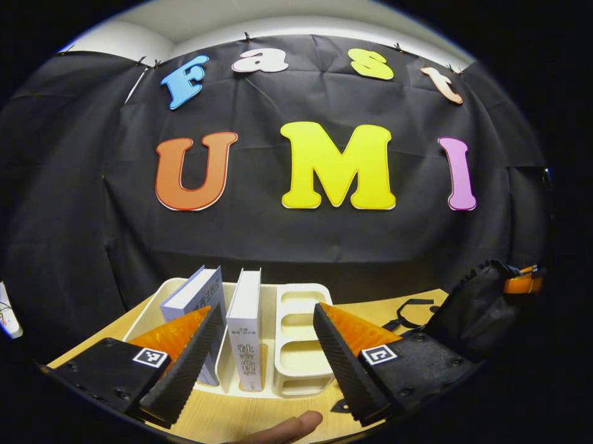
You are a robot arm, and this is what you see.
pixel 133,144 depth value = 488 millimeters
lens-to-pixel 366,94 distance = 514 millimeters
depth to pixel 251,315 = 179 millimeters
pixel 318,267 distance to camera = 549 millimeters
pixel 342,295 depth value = 574 millimeters
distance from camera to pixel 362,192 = 537 millimeters
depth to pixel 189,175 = 530 millimeters
